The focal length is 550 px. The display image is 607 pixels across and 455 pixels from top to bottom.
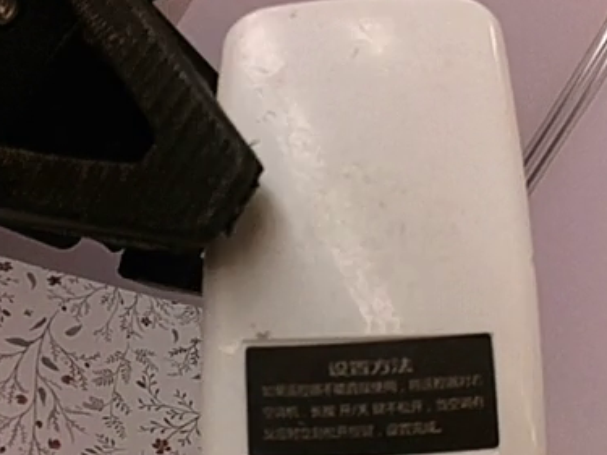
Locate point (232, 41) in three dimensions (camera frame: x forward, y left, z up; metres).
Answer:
(0.098, 0.014, 0.034)

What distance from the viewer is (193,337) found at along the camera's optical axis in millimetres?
647

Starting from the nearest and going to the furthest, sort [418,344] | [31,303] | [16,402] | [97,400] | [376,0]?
[418,344]
[376,0]
[16,402]
[97,400]
[31,303]

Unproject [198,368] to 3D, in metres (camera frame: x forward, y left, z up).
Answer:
(0.605, 0.121, -0.157)

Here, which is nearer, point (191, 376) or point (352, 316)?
point (352, 316)

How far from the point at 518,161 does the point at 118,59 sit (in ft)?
0.210

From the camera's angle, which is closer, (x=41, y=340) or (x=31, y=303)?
(x=41, y=340)

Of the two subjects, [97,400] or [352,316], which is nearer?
[352,316]

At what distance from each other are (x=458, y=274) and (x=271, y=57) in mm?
49

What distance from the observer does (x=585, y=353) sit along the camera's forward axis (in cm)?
60.9

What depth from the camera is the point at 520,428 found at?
0.228 ft

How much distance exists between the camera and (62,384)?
495 mm

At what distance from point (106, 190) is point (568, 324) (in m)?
0.692

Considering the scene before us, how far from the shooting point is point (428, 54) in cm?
9.0

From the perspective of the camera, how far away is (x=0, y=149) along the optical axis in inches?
3.13

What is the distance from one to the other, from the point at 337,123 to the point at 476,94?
2.3cm

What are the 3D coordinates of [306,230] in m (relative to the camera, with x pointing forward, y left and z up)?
(0.083, 0.000, 0.000)

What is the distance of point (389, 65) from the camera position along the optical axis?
0.090m

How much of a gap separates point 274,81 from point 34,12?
0.047 m

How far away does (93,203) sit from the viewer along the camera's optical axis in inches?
2.97

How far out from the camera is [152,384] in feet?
1.821

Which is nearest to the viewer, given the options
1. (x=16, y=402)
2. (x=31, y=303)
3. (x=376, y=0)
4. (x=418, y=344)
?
(x=418, y=344)
